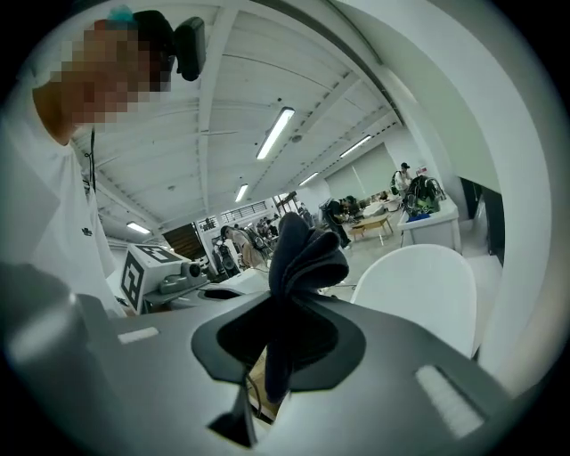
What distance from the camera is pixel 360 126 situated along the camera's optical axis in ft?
10.057

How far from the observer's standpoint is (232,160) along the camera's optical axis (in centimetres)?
268.4

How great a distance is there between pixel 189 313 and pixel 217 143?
8.828ft

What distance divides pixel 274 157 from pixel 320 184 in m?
2.056

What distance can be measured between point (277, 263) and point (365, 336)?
0.079 metres

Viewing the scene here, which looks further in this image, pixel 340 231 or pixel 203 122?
pixel 340 231

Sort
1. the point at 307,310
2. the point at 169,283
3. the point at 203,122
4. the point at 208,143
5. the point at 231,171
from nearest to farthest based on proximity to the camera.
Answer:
1. the point at 307,310
2. the point at 169,283
3. the point at 203,122
4. the point at 208,143
5. the point at 231,171

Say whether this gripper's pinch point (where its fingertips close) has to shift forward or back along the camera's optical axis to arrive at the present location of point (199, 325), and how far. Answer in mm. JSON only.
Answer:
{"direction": "back", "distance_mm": 54}

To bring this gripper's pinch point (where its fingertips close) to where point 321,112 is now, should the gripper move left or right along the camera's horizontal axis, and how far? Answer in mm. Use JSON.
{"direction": "right", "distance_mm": 689}

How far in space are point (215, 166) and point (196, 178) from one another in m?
0.556

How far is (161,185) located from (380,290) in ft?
12.515

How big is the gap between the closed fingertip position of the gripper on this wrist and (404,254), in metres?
1.126

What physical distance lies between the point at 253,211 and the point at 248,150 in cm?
246.8

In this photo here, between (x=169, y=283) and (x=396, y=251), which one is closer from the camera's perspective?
(x=169, y=283)

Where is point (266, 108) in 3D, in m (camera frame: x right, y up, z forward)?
(-0.278, 1.821, 1.693)

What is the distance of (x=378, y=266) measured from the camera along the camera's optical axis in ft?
2.840

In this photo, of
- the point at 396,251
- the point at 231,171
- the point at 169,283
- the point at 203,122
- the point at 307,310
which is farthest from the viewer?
the point at 231,171

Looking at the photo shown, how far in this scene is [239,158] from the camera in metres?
2.713

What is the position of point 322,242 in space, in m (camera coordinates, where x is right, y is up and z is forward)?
(0.031, -0.014, 0.107)

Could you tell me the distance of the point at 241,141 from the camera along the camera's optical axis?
2.233 metres

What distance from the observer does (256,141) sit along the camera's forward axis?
240.0 centimetres

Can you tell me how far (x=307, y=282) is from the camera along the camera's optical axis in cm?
10.5

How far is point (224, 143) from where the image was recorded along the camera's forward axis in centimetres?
210.1

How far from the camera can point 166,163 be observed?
1.782 meters

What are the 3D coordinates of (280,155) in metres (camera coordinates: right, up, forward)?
(-0.096, 1.853, 3.329)

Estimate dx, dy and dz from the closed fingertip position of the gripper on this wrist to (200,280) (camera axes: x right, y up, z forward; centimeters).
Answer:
(-10.6, -2.3, 5.1)

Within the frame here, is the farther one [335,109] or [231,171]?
[231,171]
